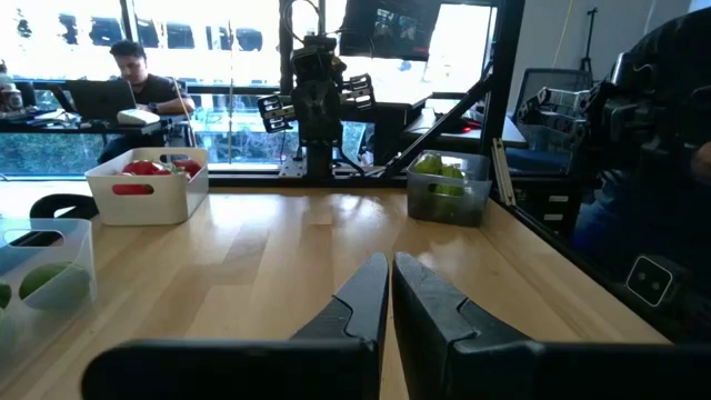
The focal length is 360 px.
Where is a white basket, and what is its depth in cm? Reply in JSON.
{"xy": [163, 207], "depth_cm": 55.6}
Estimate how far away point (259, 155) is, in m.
3.482
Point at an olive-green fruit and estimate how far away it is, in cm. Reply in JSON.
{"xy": [428, 166], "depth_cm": 65.7}
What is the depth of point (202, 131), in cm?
340.2
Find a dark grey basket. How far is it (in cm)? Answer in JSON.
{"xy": [458, 210], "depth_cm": 59.7}
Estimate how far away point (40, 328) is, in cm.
30.4
